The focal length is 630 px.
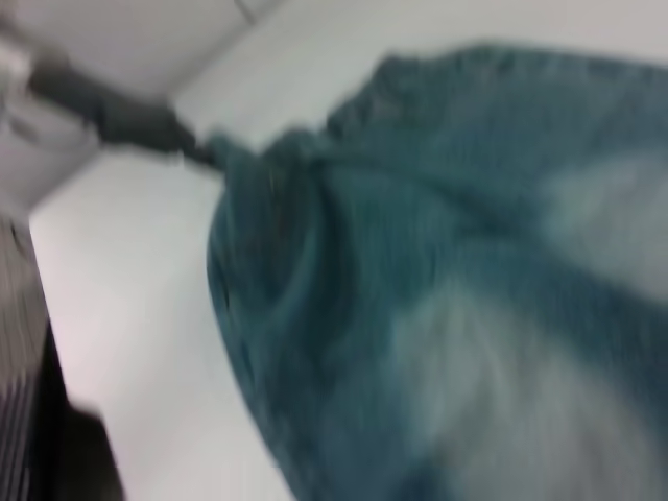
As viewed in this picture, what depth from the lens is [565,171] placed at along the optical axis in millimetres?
435

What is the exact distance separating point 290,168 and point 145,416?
0.815ft

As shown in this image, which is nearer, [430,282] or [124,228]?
[430,282]

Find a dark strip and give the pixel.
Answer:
(21, 419)

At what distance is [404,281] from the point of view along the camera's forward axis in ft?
1.407

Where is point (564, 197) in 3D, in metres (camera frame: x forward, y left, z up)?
(0.419, -0.147, 0.036)

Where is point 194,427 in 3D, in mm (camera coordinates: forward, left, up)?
(468, 108, -129)

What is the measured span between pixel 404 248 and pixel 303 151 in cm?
18.9

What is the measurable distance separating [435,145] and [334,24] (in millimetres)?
371

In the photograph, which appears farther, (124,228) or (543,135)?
(124,228)

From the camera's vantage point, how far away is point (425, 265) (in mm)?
423

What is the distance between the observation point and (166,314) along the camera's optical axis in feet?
1.934

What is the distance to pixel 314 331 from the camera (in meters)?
0.446

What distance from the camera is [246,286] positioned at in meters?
0.517

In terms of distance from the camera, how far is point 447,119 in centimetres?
53.7

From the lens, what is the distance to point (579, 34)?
531 mm

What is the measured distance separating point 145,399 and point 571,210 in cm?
36.1
